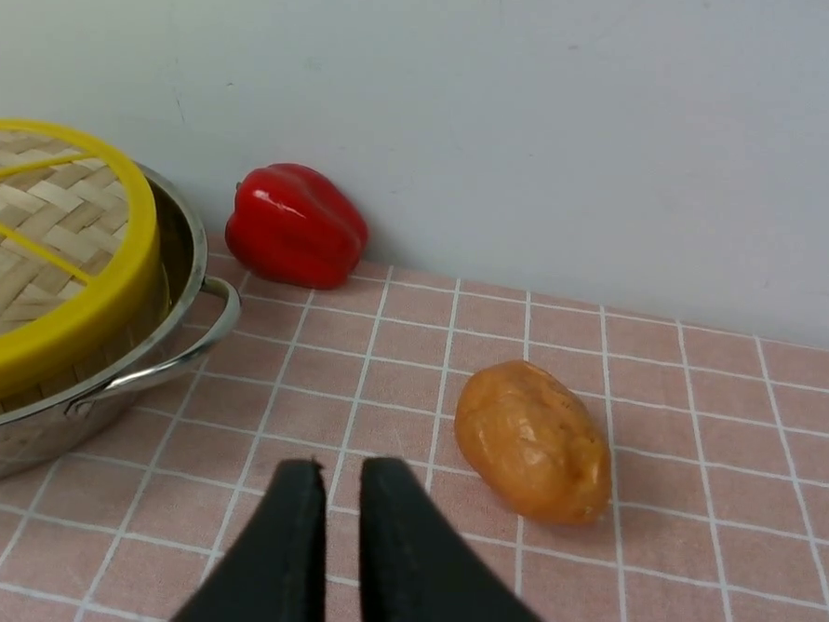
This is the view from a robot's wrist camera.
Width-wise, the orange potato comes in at 6 cm.
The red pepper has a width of 9 cm.
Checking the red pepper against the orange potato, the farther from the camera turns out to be the red pepper.
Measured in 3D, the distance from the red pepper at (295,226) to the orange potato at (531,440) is 21 cm.
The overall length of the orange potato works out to 9 cm.
